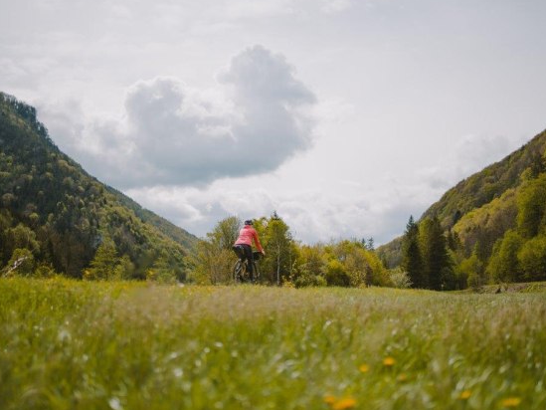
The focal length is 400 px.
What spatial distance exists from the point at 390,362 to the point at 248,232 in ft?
56.6

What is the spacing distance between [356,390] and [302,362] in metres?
0.53

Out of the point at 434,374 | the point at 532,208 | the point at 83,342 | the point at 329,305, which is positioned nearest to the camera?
the point at 434,374

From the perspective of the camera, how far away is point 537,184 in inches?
2991

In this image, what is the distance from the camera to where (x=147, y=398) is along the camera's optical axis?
2312 mm

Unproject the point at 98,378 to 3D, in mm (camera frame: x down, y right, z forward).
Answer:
(1214, -1212, 2892)

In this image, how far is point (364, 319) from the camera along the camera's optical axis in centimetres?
492

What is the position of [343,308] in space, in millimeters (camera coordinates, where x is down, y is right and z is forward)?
(1597, 1089, 6164)

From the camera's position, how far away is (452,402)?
239 centimetres

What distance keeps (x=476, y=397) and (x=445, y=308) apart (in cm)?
555

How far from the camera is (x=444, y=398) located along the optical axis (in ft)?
8.00

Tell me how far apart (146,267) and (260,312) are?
2.83m

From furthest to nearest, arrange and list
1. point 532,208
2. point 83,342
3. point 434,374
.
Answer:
point 532,208 → point 83,342 → point 434,374

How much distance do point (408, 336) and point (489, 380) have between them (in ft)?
4.04

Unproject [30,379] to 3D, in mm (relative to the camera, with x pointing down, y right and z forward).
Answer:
(1200, -1662, 2865)

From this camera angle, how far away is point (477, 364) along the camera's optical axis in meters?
3.47

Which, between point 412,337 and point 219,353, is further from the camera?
point 412,337

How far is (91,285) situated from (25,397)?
23.5 ft

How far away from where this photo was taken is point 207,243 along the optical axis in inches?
1717

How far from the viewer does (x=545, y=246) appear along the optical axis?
63.5m

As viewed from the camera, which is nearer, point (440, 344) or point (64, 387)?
point (64, 387)

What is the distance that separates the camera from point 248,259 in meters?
20.3
